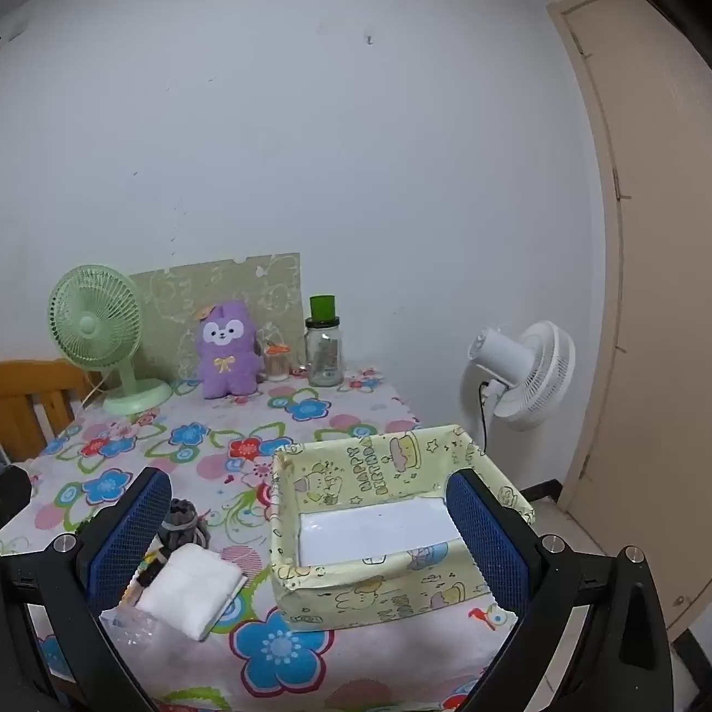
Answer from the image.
1. Cropping away the half of the image with the purple plush toy, which half would be kept, left or right?
Right
2. Would a person facing the camera see the green desk fan located at x=96, y=320 to the left of the purple plush toy?
No
3. Suppose something hits the white floor fan located at x=530, y=369 on the side opposite the green desk fan located at x=96, y=320. Does the white floor fan located at x=530, y=369 move left or right in the image?
Left
